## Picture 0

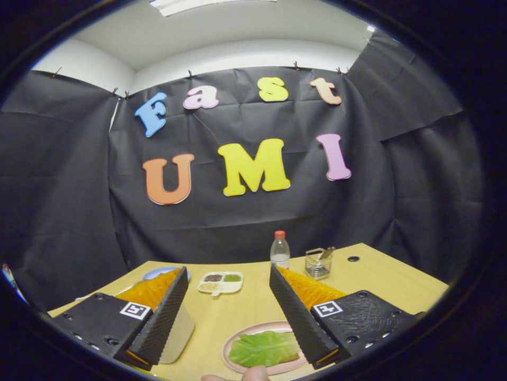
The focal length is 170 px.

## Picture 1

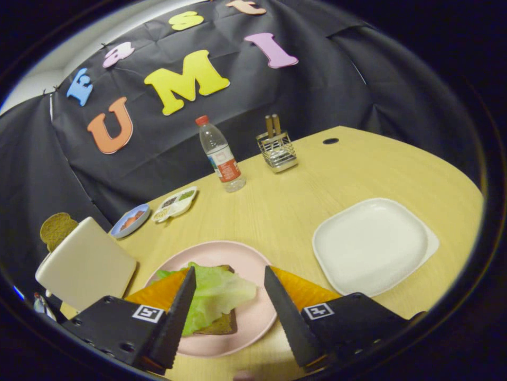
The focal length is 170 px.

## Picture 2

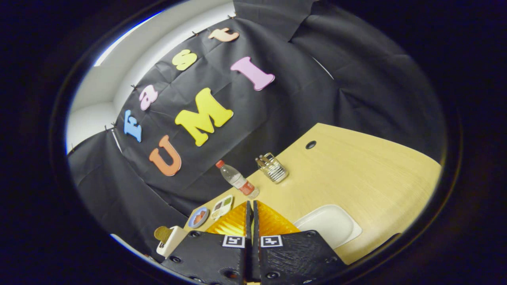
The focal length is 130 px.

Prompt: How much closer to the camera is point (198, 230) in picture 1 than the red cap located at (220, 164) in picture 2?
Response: 11.3 cm

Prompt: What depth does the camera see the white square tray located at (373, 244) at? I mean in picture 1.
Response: About 15.8 cm

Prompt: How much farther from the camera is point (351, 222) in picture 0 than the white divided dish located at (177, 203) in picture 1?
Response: 37.8 cm

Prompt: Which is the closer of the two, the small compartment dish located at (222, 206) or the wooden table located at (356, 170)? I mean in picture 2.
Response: The wooden table

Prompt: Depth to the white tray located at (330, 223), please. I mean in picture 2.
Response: About 18.5 cm

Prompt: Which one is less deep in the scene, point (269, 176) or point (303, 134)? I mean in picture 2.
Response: Point (269, 176)

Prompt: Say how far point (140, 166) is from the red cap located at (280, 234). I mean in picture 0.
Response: About 90.0 cm

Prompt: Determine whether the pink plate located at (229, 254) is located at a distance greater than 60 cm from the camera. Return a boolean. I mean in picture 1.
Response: False

